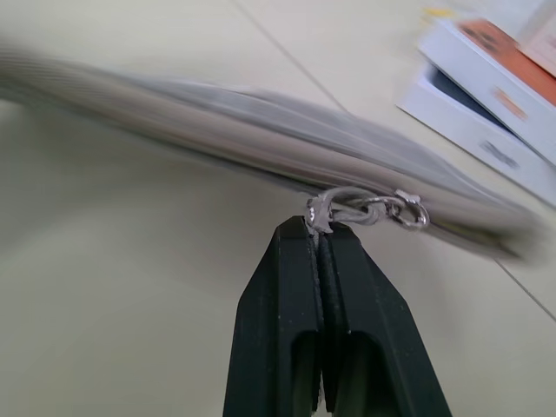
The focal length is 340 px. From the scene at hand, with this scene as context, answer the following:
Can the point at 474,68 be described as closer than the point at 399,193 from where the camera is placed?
No

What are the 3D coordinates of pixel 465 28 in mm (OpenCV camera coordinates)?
(160, -151, 284)

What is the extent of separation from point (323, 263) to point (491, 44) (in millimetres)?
307

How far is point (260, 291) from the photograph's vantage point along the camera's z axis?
2.63 inches

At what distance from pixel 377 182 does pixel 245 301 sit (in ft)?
0.17

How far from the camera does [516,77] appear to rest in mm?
258

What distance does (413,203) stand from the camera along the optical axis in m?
0.09

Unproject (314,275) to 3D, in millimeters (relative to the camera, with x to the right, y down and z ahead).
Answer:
(8, 14, 69)

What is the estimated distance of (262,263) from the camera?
0.246 feet

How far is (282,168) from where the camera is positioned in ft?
0.31

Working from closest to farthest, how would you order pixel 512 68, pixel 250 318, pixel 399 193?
pixel 250 318 < pixel 399 193 < pixel 512 68

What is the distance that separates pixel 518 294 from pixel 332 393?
200 millimetres

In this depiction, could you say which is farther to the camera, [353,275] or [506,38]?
[506,38]

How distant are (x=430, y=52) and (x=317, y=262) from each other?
11.32 inches

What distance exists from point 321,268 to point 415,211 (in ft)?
0.12

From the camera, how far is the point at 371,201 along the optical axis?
0.09 m

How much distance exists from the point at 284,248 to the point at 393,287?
0.02 meters

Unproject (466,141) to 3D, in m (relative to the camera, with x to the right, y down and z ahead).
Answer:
(0.156, -0.054, 0.276)

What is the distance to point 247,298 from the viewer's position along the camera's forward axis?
0.216 feet

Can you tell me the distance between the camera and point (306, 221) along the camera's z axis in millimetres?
81

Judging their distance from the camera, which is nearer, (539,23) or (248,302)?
(248,302)

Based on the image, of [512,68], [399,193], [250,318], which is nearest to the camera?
[250,318]

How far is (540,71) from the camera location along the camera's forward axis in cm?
28.2
